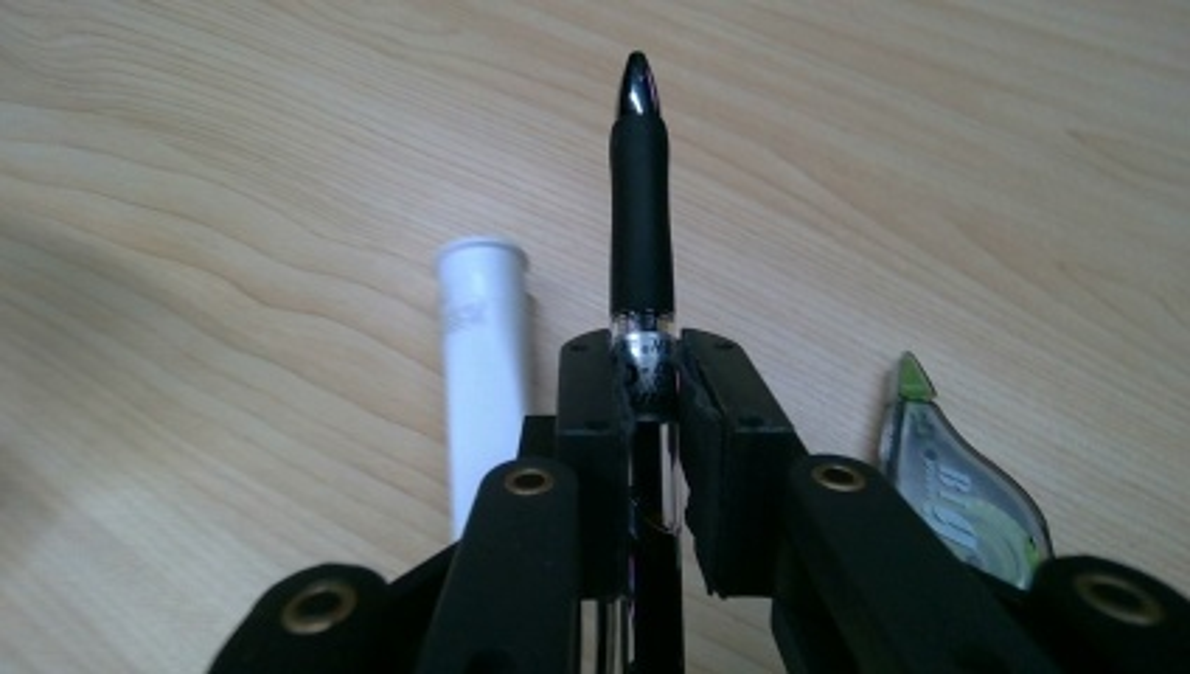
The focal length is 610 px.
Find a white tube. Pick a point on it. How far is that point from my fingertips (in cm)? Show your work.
Where the fingertips would meet: at (642, 372), depth ~ 11.2 cm
White tube: at (484, 369), depth ~ 14.9 cm
Ahead = object depth - fingertip depth = 14.9 - 11.2 = 3.7 cm
Right of the fingertips ~ -3.6 cm
Down from the fingertips ~ 0.1 cm
Distance = sqrt(ahead**2 + right**2 + down**2) = sqrt(3.7**2 + (-3.6)**2 + 0.1**2) = 5.2 cm
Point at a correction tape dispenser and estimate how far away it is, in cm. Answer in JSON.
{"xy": [964, 492], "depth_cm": 14.1}
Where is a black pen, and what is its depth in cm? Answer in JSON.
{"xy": [641, 212], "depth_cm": 9.6}
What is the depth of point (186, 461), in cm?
16.3
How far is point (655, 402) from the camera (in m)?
0.09
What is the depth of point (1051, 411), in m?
0.16
